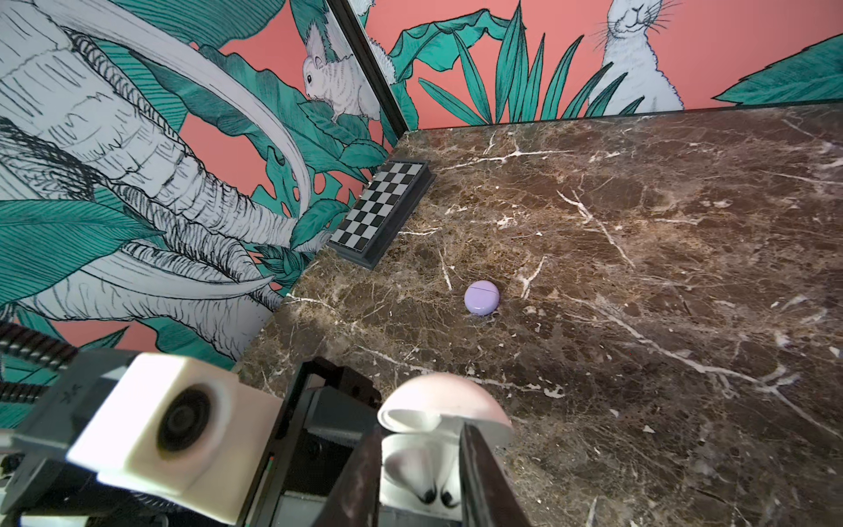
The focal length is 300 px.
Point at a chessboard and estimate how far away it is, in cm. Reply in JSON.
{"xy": [376, 218], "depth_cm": 59.8}
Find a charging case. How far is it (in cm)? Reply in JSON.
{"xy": [437, 401], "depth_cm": 10.2}
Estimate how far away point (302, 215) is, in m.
0.70
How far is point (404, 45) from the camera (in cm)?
66.7
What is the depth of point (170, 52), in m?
0.47
